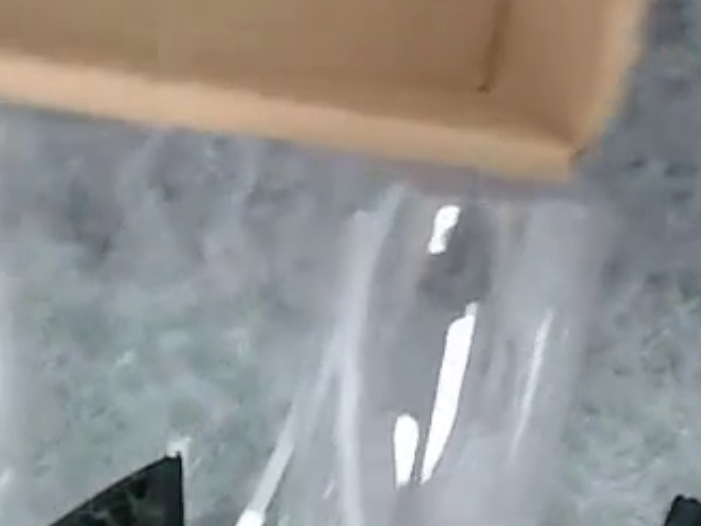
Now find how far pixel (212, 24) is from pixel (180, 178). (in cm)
2.6

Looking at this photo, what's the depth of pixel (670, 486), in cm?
17.8

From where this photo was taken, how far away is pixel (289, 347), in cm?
17.3

